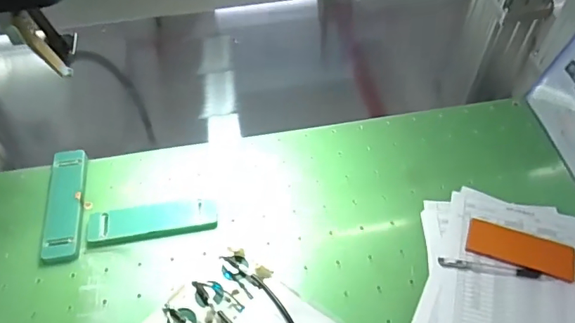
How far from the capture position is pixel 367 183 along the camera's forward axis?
0.82 metres

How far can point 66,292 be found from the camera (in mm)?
718

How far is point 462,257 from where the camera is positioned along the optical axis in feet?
2.37

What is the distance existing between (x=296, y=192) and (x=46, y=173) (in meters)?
0.42

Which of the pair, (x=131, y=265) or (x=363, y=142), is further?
(x=363, y=142)

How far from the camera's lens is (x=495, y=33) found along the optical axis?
3.528ft

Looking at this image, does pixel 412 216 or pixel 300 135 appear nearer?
pixel 412 216

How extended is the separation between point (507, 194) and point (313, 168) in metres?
0.32

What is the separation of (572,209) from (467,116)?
0.760 ft

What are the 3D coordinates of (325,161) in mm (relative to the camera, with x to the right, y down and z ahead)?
(65, -1, 846)

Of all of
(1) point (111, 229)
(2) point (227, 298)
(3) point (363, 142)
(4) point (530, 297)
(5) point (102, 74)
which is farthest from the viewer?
(5) point (102, 74)

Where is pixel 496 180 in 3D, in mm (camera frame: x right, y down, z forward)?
(344, 32, 805)

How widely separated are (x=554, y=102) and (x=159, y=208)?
27.02 inches

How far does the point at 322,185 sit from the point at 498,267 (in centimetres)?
29.2

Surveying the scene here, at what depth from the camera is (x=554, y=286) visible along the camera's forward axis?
698mm

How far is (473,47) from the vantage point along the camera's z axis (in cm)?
115.8

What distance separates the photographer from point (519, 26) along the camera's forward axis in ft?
3.61

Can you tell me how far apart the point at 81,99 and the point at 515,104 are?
1.15 meters

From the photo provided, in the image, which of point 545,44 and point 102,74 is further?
point 102,74

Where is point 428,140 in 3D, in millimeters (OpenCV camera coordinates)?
(249, -38, 864)

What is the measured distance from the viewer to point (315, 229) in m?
0.77

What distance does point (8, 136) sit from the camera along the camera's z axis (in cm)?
114.7

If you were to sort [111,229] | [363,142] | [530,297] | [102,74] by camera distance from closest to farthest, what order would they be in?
[530,297], [111,229], [363,142], [102,74]
